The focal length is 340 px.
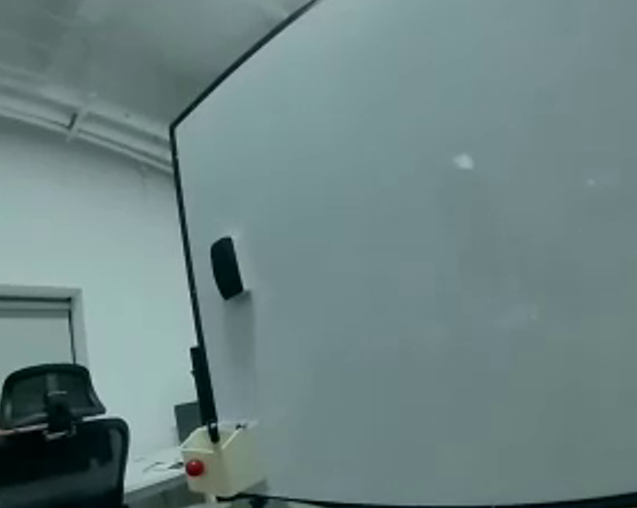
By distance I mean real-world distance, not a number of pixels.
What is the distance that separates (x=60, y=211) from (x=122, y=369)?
1096 millimetres

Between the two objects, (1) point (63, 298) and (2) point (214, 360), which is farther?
(1) point (63, 298)

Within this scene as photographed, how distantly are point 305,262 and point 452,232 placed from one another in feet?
0.733

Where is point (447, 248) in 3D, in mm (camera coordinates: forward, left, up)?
(442, -164, 10)

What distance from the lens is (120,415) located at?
5.529 feet

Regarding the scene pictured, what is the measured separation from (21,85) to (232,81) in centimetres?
177.7

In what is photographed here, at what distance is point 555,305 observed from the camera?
1.191 feet

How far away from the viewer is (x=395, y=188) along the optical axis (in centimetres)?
49.3

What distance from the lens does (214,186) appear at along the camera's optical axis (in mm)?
710

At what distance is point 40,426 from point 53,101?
1.929 metres

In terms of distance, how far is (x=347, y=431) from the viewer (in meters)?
0.464

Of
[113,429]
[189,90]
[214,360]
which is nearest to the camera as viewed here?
[214,360]

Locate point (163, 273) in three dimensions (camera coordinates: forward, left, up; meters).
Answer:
(2.382, 1.124, -0.113)

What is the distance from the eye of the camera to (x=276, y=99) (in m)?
0.650

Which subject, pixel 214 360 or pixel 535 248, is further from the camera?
pixel 214 360

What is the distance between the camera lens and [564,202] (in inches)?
14.83

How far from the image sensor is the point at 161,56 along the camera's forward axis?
98.68 inches

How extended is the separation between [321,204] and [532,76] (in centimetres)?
34.1

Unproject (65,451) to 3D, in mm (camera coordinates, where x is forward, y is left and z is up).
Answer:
(768, 775, -585)

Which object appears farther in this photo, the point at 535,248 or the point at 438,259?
the point at 438,259

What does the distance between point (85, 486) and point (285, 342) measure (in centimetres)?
95.0

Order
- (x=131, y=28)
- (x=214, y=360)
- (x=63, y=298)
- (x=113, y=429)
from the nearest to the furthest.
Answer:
(x=214, y=360) < (x=113, y=429) < (x=63, y=298) < (x=131, y=28)

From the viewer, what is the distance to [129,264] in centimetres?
216.1
